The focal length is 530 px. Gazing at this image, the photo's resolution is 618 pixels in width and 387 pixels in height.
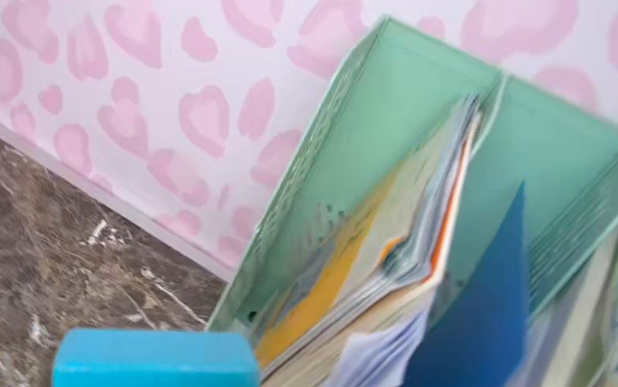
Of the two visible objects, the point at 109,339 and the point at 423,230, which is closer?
the point at 109,339

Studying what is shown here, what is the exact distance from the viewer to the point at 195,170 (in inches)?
21.60

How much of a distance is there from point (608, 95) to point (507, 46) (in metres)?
0.07

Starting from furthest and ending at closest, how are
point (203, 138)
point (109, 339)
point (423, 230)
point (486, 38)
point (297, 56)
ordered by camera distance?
1. point (203, 138)
2. point (297, 56)
3. point (486, 38)
4. point (423, 230)
5. point (109, 339)

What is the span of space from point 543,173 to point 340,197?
12.6 centimetres

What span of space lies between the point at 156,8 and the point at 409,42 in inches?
9.20

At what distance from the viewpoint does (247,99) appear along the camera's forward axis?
1.648ft

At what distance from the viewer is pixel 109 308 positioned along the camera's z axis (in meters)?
0.46

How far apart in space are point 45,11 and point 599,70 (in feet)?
1.55

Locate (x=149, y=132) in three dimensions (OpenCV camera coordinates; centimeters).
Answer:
(-16.7, -6.1, 54.8)

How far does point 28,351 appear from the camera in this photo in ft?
1.28

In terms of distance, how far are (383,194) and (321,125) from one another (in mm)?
60

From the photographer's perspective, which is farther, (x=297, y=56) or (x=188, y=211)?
(x=188, y=211)

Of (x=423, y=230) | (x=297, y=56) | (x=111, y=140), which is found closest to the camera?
(x=423, y=230)

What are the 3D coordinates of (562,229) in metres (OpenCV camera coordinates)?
(0.142, 0.024, 0.374)

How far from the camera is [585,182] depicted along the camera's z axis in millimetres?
391

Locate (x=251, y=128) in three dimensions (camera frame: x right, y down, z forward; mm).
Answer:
(-57, -56, 512)

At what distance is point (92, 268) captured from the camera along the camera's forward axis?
0.49 m

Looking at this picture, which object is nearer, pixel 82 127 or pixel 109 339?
pixel 109 339

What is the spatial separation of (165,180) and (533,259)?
1.134 feet

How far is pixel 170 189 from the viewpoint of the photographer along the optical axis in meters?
0.57

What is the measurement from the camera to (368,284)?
10.19 inches

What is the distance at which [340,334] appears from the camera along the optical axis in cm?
24.9
